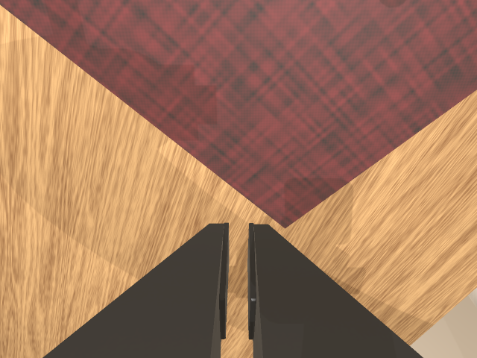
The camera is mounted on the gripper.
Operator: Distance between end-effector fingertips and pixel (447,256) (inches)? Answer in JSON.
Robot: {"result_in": 10.9}
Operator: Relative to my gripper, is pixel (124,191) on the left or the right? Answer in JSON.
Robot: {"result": "left"}
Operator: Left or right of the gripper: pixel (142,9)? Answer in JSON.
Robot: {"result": "left"}
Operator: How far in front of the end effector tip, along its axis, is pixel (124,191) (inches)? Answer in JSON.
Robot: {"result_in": 5.2}
